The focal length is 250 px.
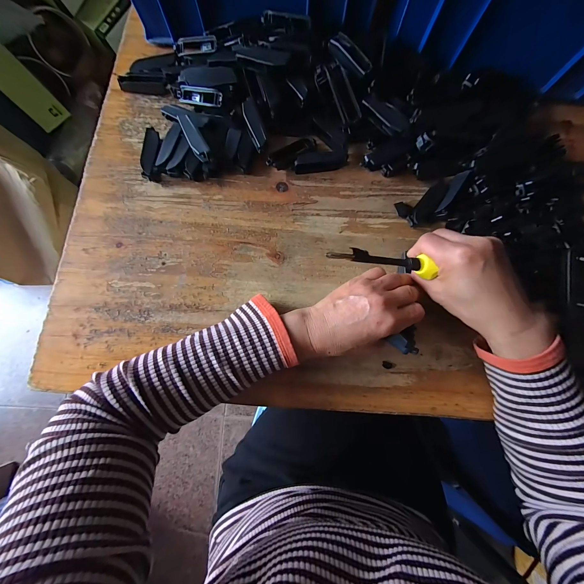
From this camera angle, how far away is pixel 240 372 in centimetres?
23.2

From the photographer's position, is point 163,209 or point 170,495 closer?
point 163,209

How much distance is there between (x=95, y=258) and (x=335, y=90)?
36.8 centimetres

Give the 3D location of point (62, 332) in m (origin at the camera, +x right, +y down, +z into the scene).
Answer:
(-0.261, 0.046, 0.285)

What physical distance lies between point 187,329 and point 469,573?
31.3 cm

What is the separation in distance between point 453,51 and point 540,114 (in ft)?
0.50

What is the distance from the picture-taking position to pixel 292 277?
30.8 cm

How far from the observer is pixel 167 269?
1.000 feet

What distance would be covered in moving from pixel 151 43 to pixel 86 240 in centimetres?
31.6

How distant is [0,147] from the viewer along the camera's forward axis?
22.20 inches

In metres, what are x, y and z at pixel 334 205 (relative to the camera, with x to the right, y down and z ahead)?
(0.056, -0.114, 0.329)

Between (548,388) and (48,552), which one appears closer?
(48,552)

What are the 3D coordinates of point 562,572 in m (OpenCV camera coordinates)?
(0.218, 0.226, 0.202)

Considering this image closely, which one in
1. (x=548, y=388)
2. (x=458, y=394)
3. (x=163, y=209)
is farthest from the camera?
(x=163, y=209)

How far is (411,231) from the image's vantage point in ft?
1.05

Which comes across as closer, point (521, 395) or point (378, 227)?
point (521, 395)

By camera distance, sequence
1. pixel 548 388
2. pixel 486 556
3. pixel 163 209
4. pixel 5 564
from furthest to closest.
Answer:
1. pixel 486 556
2. pixel 163 209
3. pixel 548 388
4. pixel 5 564

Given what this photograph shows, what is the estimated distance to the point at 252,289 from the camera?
11.94 inches

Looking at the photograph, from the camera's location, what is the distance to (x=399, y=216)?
1.060ft

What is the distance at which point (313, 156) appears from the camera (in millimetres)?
328

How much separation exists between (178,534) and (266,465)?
84.6 cm

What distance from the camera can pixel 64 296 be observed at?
0.29 meters

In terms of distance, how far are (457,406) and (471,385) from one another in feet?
0.09
